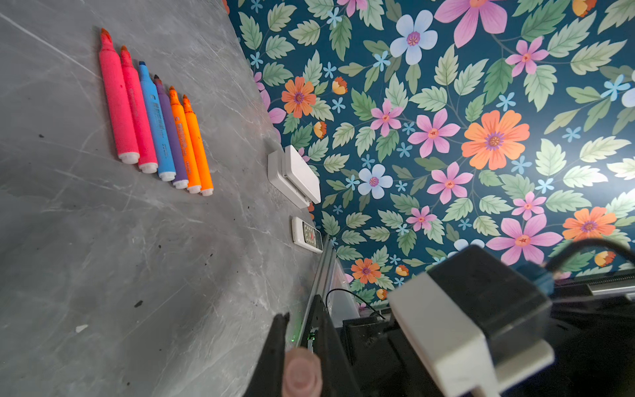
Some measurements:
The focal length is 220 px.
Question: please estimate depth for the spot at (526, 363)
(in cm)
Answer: 8.1 centimetres

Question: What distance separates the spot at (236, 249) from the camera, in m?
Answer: 0.299 metres

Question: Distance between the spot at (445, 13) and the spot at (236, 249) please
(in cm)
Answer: 56.4 centimetres

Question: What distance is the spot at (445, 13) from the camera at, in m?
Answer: 0.433 metres

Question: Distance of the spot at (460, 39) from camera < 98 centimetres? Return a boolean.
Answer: True

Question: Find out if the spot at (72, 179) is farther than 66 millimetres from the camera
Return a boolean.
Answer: True

